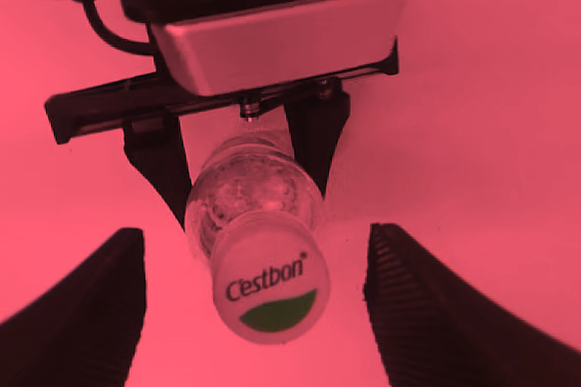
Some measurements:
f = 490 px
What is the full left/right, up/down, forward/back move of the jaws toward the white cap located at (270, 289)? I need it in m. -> In the end effector's own frame, reaching the white cap located at (270, 289) takes a move of 0.002 m to the right, 0.006 m down and 0.003 m back.
